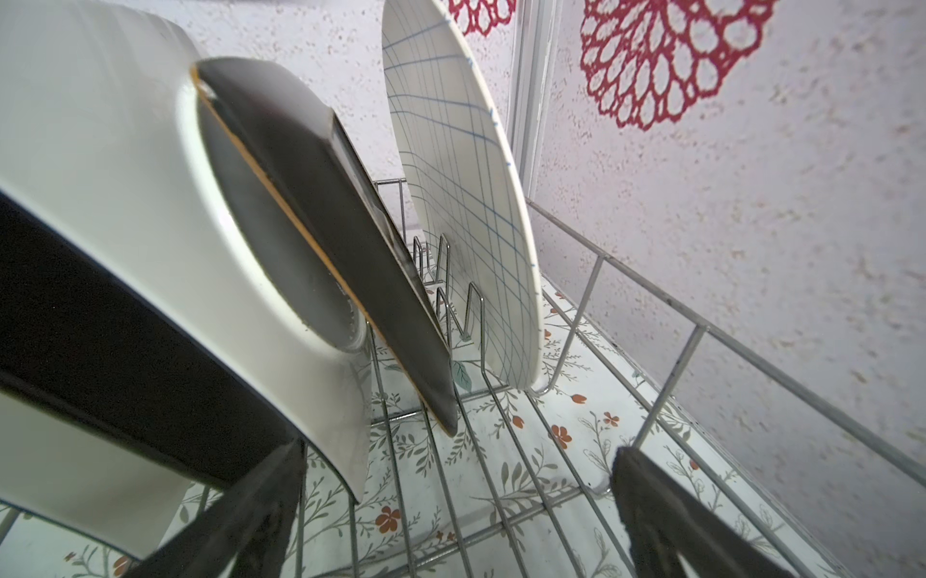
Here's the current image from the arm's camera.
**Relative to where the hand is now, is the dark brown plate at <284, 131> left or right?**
left

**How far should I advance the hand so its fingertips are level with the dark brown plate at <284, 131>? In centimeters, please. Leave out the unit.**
6.1

